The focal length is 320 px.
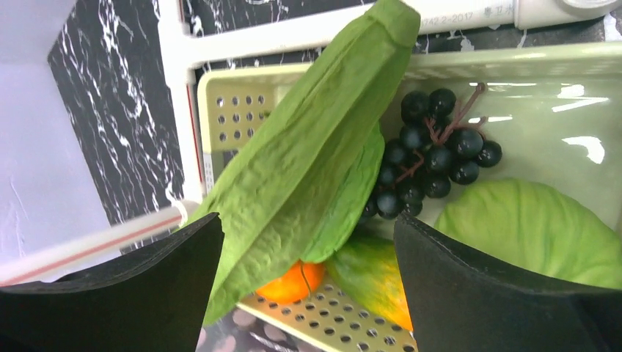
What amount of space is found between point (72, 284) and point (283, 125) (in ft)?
0.37

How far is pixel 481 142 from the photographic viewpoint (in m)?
0.20

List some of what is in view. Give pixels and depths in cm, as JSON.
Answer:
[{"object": "orange fruit", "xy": [293, 282], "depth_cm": 26.1}, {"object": "green leaves", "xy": [308, 154], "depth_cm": 16.0}]

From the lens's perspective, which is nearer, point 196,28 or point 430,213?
point 430,213

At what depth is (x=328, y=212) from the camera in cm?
21.3

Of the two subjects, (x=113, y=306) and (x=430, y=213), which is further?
(x=430, y=213)

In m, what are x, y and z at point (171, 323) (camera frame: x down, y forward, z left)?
(0.044, 0.096, 0.043)

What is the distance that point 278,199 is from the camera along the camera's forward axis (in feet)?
0.57

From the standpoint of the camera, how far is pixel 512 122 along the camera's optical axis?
0.677 feet

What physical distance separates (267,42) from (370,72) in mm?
173

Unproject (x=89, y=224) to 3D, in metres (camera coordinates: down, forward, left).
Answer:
(0.092, 0.638, 0.449)

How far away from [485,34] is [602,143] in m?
0.10

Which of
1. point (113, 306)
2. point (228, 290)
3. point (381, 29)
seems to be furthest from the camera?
point (228, 290)

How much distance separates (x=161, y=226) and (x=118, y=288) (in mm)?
314

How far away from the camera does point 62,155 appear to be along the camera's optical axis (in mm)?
630

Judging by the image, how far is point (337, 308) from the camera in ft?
0.91

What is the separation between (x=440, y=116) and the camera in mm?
209

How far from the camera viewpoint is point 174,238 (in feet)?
0.35
